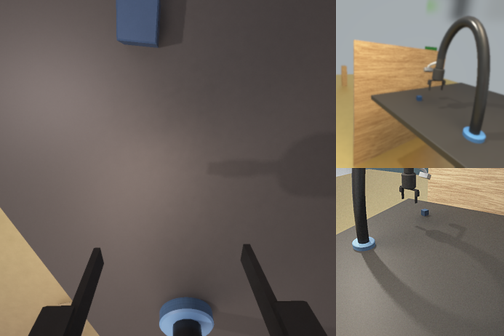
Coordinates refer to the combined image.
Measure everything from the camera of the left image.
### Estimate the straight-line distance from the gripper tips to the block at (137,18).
6.3 inches

